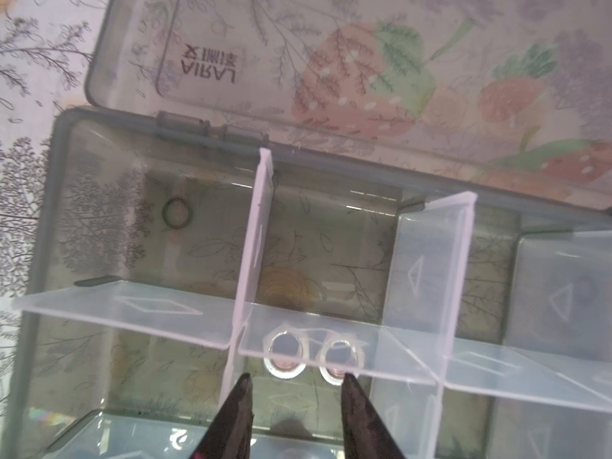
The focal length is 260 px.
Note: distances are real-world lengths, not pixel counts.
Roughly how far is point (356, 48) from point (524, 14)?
0.339 ft

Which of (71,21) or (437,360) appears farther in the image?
(71,21)

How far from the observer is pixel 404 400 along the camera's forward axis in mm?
105

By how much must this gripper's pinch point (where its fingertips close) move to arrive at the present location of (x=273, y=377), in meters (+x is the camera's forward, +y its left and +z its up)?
(0.046, 0.014, -0.021)

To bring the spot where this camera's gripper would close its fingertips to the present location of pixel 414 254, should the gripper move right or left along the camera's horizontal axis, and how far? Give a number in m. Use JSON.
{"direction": "right", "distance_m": 0.053}

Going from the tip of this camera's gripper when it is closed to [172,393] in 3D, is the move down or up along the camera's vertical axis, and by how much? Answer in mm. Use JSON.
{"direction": "down", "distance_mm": 28}

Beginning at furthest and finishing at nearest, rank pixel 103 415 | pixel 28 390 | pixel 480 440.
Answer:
1. pixel 480 440
2. pixel 103 415
3. pixel 28 390

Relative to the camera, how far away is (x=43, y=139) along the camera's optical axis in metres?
0.136

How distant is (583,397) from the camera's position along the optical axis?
0.098 m

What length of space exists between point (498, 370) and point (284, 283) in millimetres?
103

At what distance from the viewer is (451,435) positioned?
0.480 feet

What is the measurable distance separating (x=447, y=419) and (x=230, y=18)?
9.60 inches

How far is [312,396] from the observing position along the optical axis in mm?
140

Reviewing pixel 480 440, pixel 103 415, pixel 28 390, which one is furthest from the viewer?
pixel 480 440

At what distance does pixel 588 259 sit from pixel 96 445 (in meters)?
0.240

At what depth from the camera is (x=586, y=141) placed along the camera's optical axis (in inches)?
6.35

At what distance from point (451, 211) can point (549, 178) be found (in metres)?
0.111

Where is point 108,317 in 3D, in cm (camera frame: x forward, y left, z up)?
(8.2, 6.6, -2.7)

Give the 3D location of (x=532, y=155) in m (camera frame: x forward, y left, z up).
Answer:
(0.158, -0.133, 0.040)

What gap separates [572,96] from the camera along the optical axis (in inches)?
6.37

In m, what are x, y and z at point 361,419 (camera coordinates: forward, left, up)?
(0.069, -0.015, -0.049)

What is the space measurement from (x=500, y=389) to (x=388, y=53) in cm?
16.1

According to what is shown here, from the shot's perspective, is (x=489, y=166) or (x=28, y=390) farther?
(x=489, y=166)

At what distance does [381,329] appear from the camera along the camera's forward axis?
135 mm

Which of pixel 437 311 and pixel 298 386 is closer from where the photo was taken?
pixel 437 311

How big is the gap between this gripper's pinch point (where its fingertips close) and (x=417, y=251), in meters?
0.074

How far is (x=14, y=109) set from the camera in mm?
135
